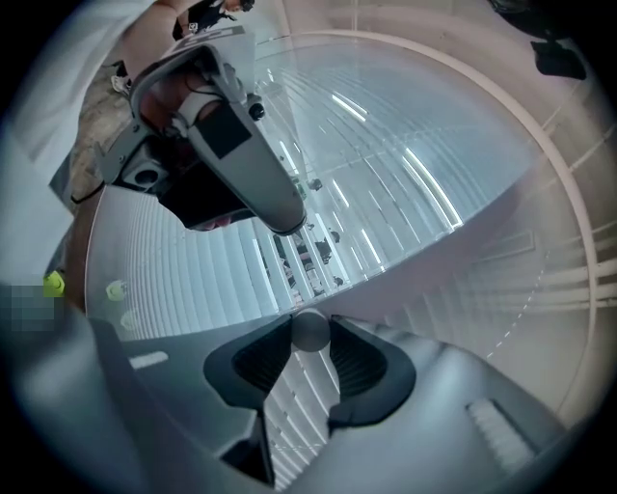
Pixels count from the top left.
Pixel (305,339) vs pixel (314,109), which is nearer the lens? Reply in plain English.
Between pixel (305,339) and pixel (314,109), the lens is nearest to pixel (305,339).

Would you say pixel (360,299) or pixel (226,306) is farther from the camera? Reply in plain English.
For pixel (360,299) versus pixel (226,306), the deeper object is pixel (226,306).

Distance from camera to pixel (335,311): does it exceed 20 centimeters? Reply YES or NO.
NO

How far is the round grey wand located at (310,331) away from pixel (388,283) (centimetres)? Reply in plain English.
A straight line from the round grey wand located at (310,331) to pixel (388,283) would be 7.1 centimeters long.

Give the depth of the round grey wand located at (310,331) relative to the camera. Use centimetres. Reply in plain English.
Seen from the camera, the round grey wand located at (310,331) lies at a depth of 9.2 centimeters.

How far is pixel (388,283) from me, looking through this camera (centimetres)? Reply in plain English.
In camera coordinates, pixel (388,283) has a depth of 10.8 centimeters.

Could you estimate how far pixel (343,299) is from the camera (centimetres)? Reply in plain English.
Pixel (343,299) is at a depth of 10.9 centimeters.

